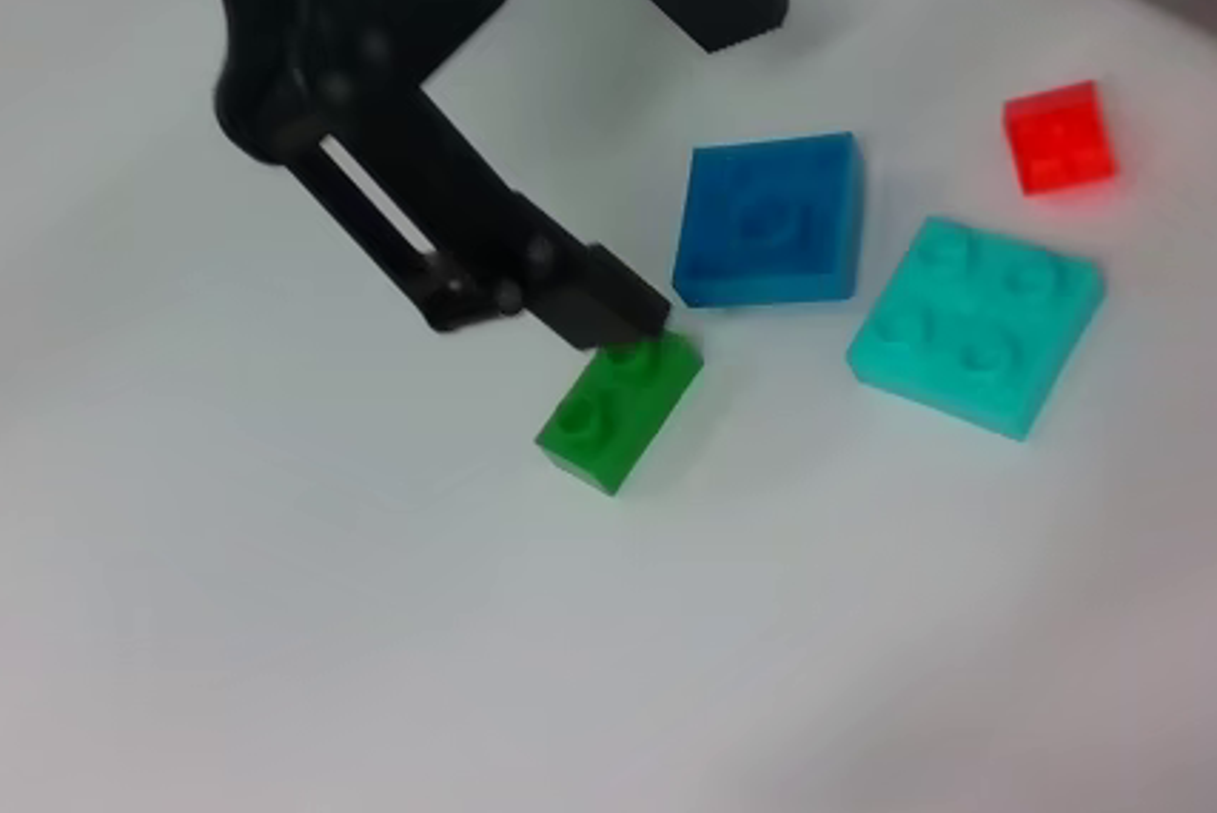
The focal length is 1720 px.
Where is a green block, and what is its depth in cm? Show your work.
Position in the image: (622, 409)
Endpoints: (570, 473), (670, 331)
Apparent size = sqrt((670 - 570)^2 + (473 - 331)^2) = 174 px
Physical size: about 3.2 cm
Distance = focal length * physical size / apparent size = 1720 * 3.2 / 174 = 31.6 cm
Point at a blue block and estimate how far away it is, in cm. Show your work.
Position in the image: (770, 221)
Endpoints: (682, 219), (862, 219)
Apparent size = 862 - 682 = 180 px
Physical size: about 3.3 cm
Distance = focal length * physical size / apparent size = 1720 * 3.3 / 180 = 31.5 cm
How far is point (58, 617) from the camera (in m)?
0.37
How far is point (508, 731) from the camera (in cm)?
30.4
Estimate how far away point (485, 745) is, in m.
0.30
